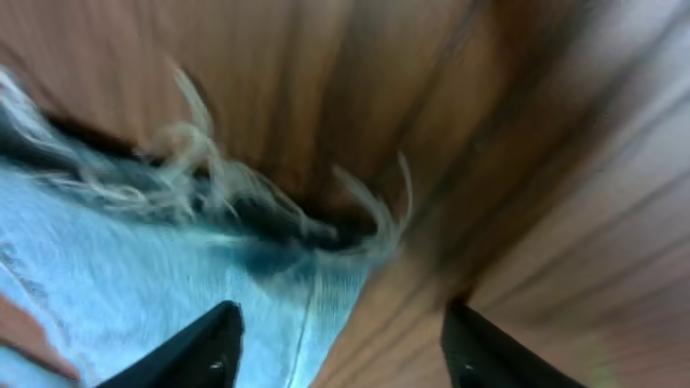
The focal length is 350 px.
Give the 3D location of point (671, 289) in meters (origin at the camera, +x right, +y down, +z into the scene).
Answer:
(0.067, 0.020, 0.071)

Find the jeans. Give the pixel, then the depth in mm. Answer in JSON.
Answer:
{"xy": [130, 281], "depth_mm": 121}

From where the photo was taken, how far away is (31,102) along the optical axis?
0.074 meters

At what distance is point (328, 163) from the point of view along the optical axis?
0.218 ft

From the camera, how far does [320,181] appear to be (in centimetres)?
7.1

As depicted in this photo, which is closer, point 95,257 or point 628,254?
point 628,254

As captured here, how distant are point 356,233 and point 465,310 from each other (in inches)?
1.32

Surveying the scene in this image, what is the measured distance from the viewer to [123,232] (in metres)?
0.100

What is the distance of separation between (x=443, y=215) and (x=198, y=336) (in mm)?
55

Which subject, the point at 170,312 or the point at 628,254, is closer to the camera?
the point at 628,254

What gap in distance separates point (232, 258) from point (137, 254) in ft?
0.114

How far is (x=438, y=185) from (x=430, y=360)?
0.089 m

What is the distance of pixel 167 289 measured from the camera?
118mm

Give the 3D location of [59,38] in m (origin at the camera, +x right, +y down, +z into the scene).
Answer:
(-0.049, -0.027, 0.060)

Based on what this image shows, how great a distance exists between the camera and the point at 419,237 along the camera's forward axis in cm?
7.7

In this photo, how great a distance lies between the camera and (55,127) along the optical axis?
77mm

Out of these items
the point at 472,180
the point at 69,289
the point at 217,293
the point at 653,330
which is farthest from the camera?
the point at 69,289

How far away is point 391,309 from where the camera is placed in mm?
105
